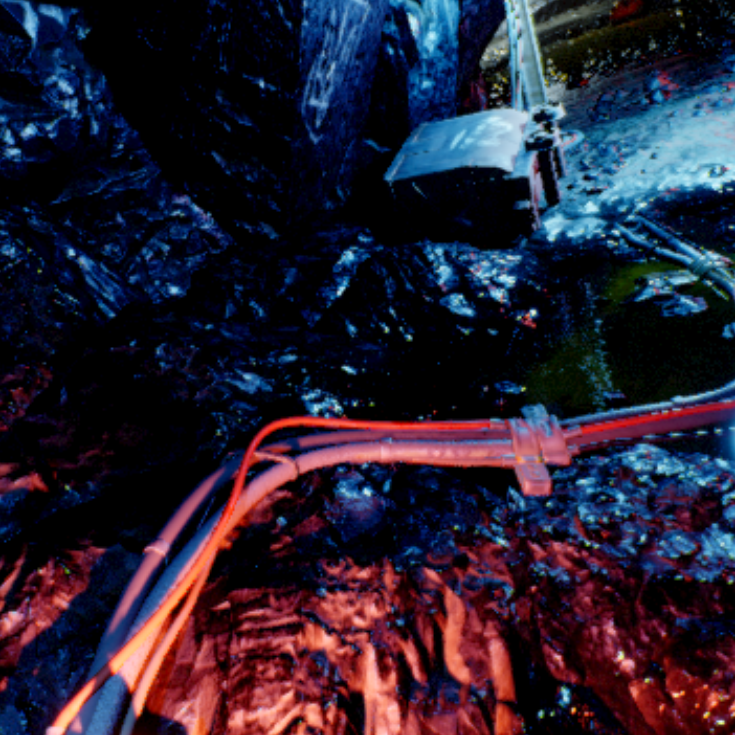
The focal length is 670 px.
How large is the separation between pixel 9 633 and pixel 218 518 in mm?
664

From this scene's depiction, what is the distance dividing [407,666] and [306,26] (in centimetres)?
391

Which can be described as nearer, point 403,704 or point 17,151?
point 403,704

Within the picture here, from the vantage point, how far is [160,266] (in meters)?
4.39

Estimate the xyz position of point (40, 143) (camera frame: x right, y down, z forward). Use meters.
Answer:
(-1.74, -1.20, 3.35)

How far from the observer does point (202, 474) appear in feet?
9.16

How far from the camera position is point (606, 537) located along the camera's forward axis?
2.37 meters

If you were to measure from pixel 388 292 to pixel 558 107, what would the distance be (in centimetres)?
255

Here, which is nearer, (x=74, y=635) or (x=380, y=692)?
(x=380, y=692)

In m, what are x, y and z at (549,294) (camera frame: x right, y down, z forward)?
(1.16, -0.50, 4.34)

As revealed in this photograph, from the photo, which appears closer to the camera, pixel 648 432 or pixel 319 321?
pixel 648 432

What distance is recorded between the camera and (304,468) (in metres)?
2.64

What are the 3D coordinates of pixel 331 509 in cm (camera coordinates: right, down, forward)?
(-13, 47, 245)

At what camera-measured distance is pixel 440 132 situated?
5986 mm

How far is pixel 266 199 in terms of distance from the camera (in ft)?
16.5

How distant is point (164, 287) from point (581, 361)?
8.55 ft

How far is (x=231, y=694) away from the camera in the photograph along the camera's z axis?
6.25ft

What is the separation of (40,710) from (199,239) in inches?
131

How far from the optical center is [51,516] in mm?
2653

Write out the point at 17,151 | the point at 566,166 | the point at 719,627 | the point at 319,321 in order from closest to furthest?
the point at 719,627 → the point at 17,151 → the point at 319,321 → the point at 566,166

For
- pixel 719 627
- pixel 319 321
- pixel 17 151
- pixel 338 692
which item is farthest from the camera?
pixel 319 321

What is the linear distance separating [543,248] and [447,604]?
131 inches

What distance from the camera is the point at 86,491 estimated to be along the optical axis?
2748 millimetres
